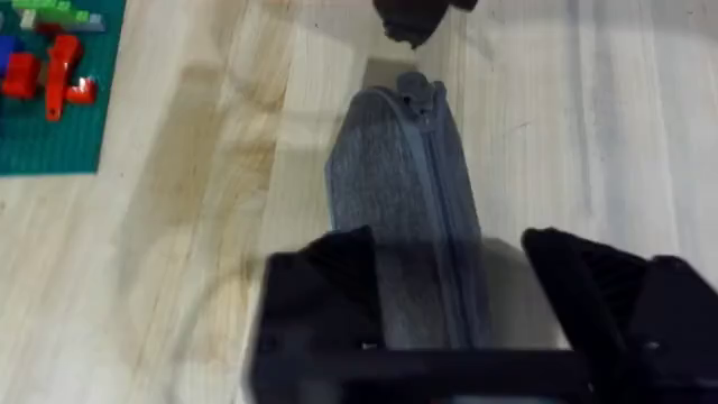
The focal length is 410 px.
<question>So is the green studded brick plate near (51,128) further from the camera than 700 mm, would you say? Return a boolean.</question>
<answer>false</answer>
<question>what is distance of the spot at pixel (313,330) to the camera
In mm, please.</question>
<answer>108 mm</answer>
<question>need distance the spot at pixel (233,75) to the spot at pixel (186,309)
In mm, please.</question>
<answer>179 mm</answer>
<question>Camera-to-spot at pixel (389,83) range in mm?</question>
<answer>316 mm</answer>
